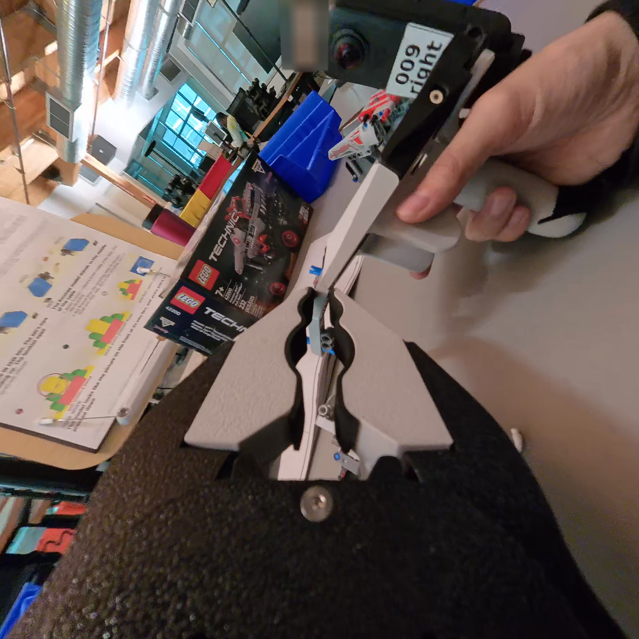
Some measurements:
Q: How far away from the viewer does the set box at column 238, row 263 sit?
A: It's 37.0 centimeters away.
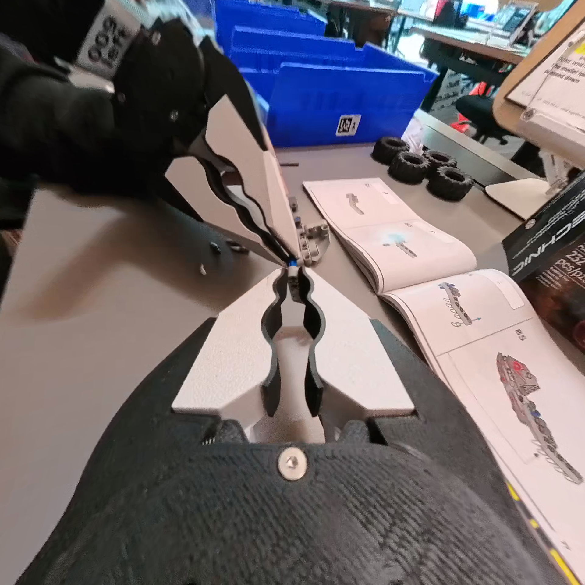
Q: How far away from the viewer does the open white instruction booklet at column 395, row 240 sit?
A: It's 26.3 centimeters away.
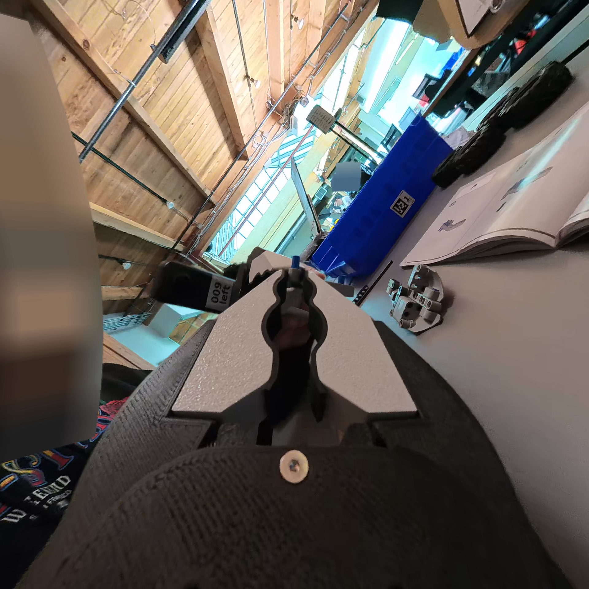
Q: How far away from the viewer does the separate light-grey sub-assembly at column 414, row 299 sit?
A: It's 21.6 centimeters away.
